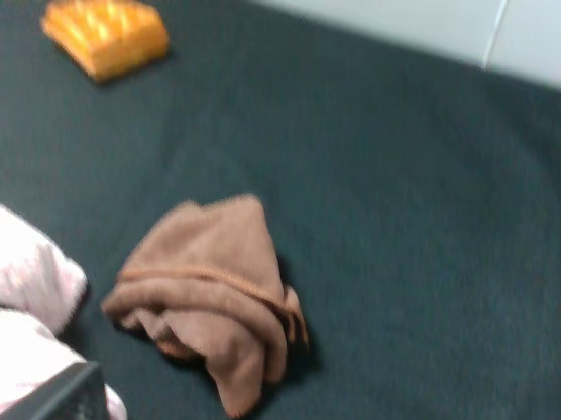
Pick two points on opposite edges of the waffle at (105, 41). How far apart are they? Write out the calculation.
True span ≈ 10.6 cm
Edges: (53, 41), (169, 41)
Apparent span = 169 − 53 = 116 px
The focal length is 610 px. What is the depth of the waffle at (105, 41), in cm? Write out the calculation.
Depth = focal length × true span ÷ apparent span = 610 × 10.6 ÷ 116 = 55.7 cm
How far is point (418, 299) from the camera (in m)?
0.45
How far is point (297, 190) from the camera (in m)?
0.50
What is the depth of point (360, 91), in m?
0.59
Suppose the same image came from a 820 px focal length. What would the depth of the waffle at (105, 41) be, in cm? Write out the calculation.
Depth = focal length × true span ÷ apparent span = 820 × 10.6 ÷ 116 = 74.9 cm
